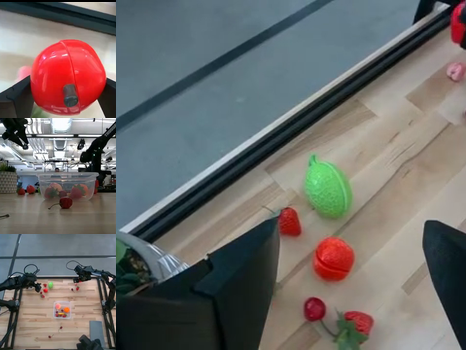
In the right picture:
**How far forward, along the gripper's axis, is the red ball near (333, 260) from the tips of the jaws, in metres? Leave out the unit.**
0.173

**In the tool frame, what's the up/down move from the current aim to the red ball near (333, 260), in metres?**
0.130 down

